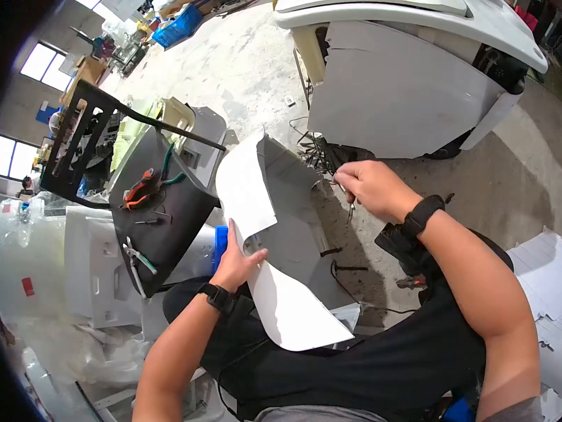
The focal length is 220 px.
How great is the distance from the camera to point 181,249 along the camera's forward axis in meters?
0.495

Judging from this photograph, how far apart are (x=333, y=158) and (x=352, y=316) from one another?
54.6 centimetres

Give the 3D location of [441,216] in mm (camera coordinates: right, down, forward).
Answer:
(189, 4, 208)

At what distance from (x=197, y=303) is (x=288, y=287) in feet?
0.578

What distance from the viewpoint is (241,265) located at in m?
0.377

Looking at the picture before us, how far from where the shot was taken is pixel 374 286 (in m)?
0.684

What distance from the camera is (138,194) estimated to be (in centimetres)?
60.3

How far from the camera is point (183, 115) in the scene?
2.871ft

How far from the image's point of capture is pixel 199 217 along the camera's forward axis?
488mm

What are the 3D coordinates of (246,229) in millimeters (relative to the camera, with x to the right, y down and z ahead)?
(-73, 38, 456)

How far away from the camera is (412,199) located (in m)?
0.237

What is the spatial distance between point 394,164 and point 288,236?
47.5 cm

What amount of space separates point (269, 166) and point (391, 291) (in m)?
0.595

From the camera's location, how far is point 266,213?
45.0cm

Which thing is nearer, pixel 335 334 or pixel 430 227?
pixel 430 227

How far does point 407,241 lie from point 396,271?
54.0cm

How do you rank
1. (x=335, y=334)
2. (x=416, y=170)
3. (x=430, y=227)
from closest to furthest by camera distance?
(x=430, y=227), (x=335, y=334), (x=416, y=170)

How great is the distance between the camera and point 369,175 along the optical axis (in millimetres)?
273

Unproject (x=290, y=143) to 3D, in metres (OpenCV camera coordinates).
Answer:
(0.036, -0.292, 0.906)

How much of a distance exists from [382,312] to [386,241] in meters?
0.563

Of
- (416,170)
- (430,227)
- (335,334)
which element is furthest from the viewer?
(416,170)

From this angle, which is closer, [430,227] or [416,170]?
[430,227]
